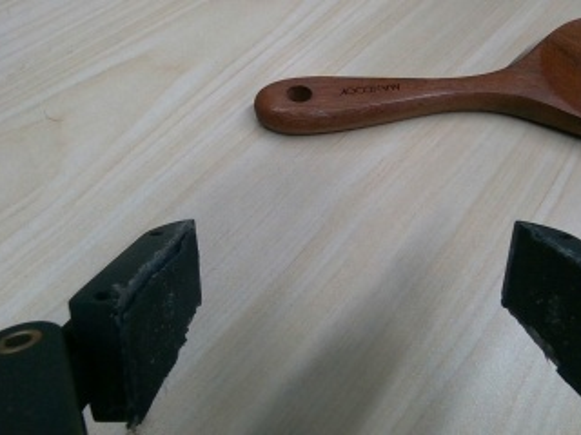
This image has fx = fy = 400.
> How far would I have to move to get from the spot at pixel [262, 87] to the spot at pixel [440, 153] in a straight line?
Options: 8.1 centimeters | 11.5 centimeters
8.1 centimeters
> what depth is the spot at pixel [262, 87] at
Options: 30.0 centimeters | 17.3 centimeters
17.3 centimeters
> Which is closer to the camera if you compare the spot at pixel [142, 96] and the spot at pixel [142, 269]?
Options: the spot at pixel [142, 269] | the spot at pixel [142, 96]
the spot at pixel [142, 269]
